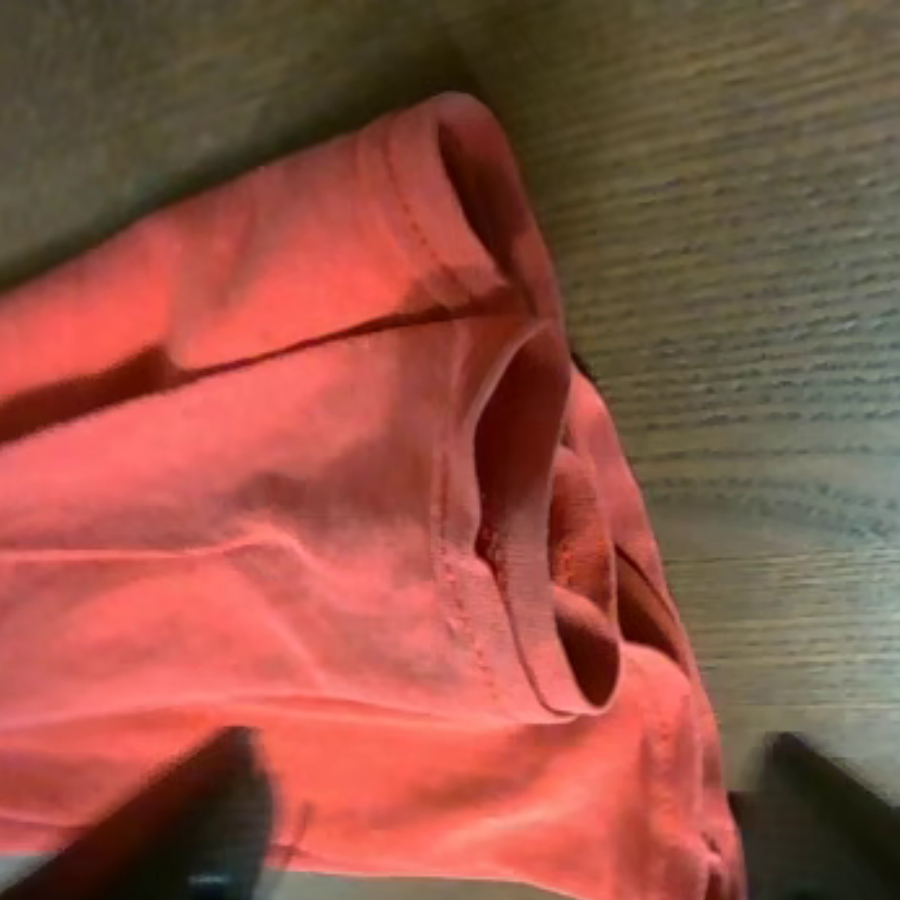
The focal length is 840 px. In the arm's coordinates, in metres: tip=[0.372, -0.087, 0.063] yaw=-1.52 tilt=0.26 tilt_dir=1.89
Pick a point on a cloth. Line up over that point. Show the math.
Cloth: pixel (221, 491)
Where the gripper would land: (556, 615)
Offset right in the image ~ -0.070 m
Offset up in the image ~ -0.005 m, after correcting for the viewing angle (in raw pixels, the point is above the landing spot)
Image right, in the arm's axes = (cos(yaw), sin(yaw)) = (cos(-1.52), sin(-1.52)) = (0.051, -0.999)
Image up, in the arm's axes = (-sin(yaw), cos(yaw)) = (0.999, 0.051)
Move = offset right * image right + offset up * image up = -0.070 * (0.051, -0.999) + (-0.005) * (0.999, 0.051) = (-0.009, 0.070) m
Goal = tip + move = (0.372, -0.087) + (-0.009, 0.070) = (0.363, -0.017) m
Distance to move = sqrt((-0.009)**2 + 0.070**2) = 0.071 m
Lined up before moving (within 0.02 m)? 0.071 >= 0.02, so no
